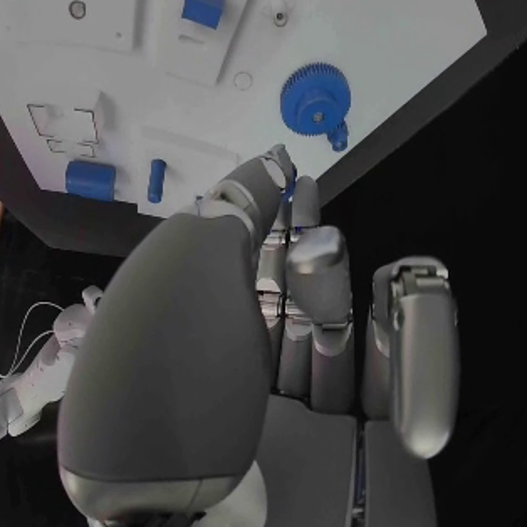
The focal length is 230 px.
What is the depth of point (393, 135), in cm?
18.9
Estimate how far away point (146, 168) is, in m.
0.235
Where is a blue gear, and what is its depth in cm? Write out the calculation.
Pixel: (316, 99)
Endpoints: (315, 64), (315, 135)
Size in the image = 135 - 64 = 71 px
Real size ≈ 4.8 cm
Depth = focal length × real size / size in the image = 230 × 4.8 / 71 = 15.5 cm
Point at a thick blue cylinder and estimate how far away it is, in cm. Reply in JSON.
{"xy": [96, 182], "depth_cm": 23.1}
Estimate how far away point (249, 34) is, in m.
0.127
